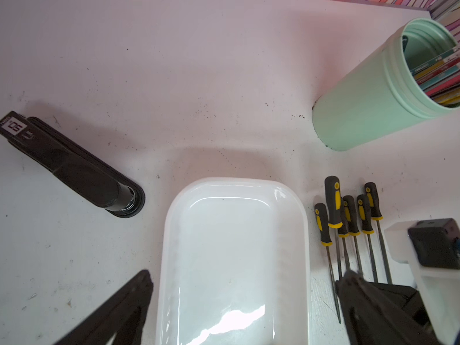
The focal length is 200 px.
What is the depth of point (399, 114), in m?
0.227
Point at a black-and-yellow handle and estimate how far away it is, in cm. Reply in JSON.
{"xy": [332, 180], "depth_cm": 26.5}
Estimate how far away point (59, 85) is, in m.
0.248
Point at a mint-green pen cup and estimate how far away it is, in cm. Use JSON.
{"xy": [376, 102], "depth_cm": 23.4}
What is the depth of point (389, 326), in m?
0.063
